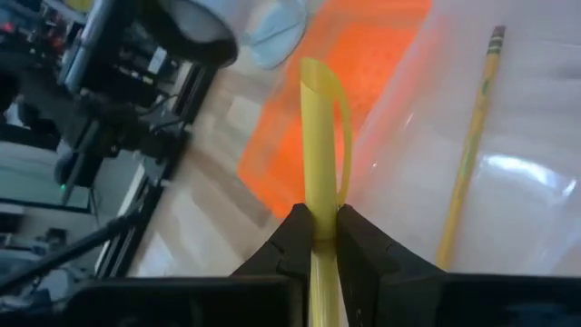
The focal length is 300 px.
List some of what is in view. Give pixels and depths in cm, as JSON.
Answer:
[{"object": "yellow pen", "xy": [317, 182], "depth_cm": 10.0}]

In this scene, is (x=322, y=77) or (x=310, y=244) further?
(x=322, y=77)

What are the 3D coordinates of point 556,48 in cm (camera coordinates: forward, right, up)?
(18.2, 16.4, 7.3)

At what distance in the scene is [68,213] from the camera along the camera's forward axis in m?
3.46

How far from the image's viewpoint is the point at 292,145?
326mm

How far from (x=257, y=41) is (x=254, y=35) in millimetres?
14

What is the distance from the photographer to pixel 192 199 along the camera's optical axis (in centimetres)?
46.0

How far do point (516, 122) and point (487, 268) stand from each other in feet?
0.31

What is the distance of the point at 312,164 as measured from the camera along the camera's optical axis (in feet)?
0.33

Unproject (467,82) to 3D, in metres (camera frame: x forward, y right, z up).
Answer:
(0.213, 0.128, 0.061)

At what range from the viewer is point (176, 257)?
44.3cm

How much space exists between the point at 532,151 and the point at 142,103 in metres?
1.01

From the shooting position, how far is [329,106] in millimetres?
101

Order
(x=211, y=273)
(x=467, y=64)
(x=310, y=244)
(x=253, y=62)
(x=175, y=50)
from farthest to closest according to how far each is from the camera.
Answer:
(x=253, y=62), (x=211, y=273), (x=175, y=50), (x=467, y=64), (x=310, y=244)

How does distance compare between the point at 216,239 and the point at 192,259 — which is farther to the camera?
the point at 192,259

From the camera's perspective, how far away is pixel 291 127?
33.5 centimetres

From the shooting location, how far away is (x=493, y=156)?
18.9cm

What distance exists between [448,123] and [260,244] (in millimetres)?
217
